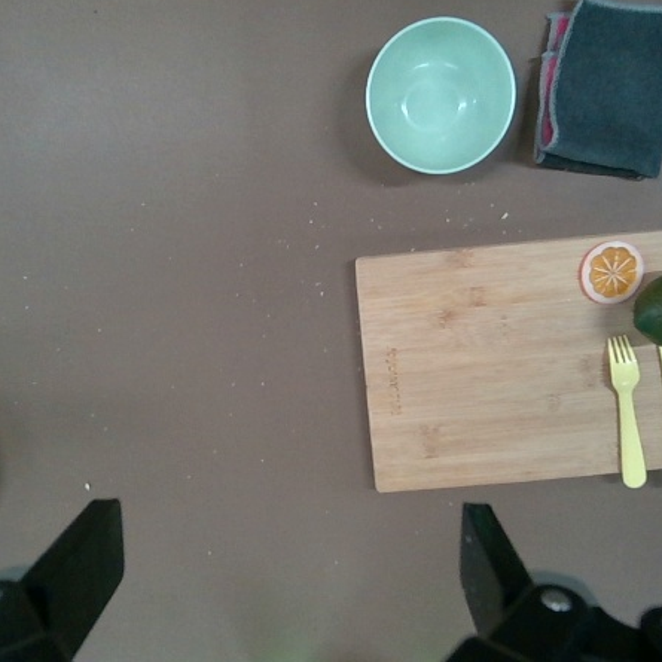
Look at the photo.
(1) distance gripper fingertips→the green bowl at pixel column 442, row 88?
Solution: 42 cm, roughly.
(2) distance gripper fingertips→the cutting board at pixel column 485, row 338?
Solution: 41 cm, roughly.
